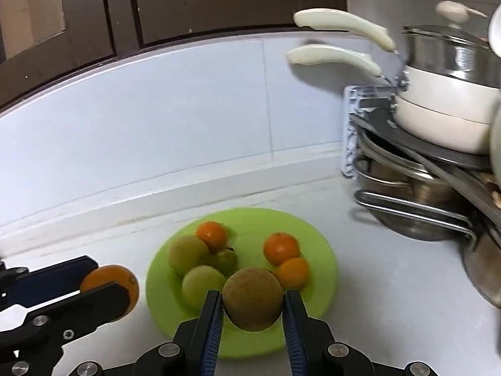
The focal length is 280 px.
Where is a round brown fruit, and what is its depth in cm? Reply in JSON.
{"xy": [252, 298], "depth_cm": 10.9}
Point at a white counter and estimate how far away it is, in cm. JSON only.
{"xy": [383, 296], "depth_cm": 28.2}
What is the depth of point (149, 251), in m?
0.38
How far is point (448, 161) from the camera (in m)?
0.24
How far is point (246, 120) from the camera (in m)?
0.40
